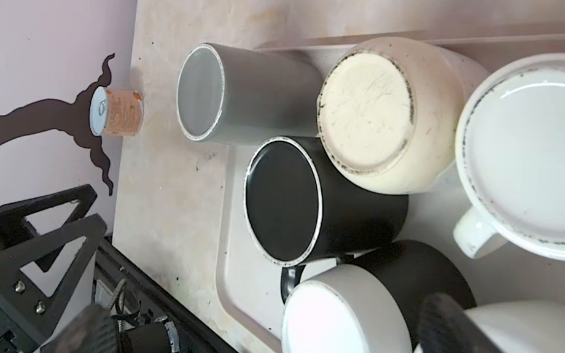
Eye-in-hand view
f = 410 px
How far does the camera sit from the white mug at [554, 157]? 180 mm
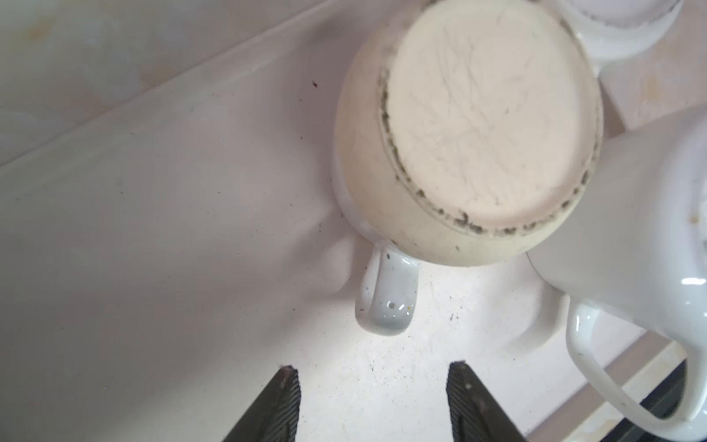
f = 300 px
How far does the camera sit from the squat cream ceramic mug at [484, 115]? 85 mm
